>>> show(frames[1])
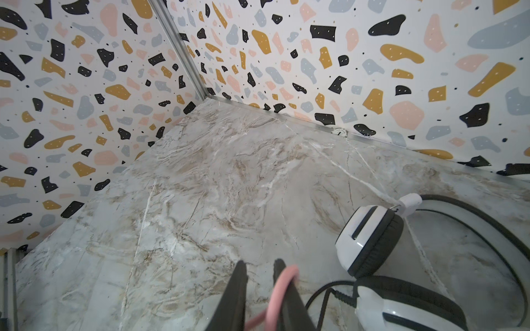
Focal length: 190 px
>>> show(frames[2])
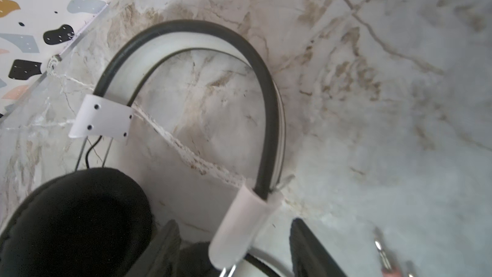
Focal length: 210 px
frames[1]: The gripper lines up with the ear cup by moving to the right.
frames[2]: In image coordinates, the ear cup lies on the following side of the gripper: left.
